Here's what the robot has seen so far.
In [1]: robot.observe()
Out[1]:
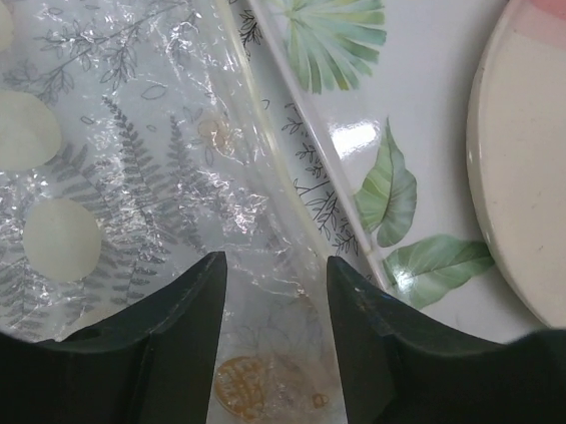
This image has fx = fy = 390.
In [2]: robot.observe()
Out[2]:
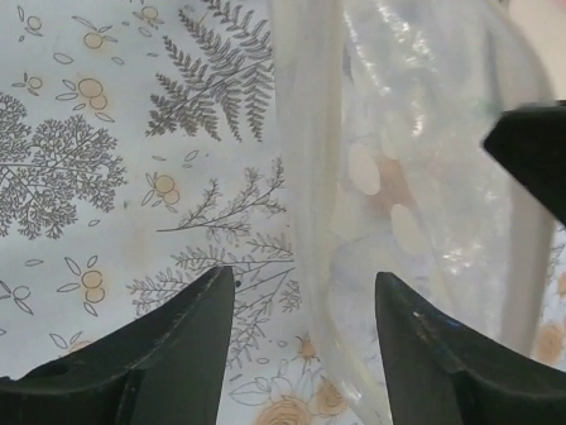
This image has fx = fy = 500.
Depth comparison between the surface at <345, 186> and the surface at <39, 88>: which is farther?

My answer is the surface at <345, 186>.

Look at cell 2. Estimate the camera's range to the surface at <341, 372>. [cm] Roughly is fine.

I'd estimate 32 centimeters.

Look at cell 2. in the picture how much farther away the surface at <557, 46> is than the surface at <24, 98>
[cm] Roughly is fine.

About 16 centimeters.

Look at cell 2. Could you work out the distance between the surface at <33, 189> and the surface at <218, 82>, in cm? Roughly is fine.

It's about 11 centimeters.

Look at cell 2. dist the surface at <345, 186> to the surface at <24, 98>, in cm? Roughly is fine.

roughly 19 centimeters

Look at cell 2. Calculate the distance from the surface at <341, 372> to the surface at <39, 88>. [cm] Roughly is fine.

About 24 centimeters apart.

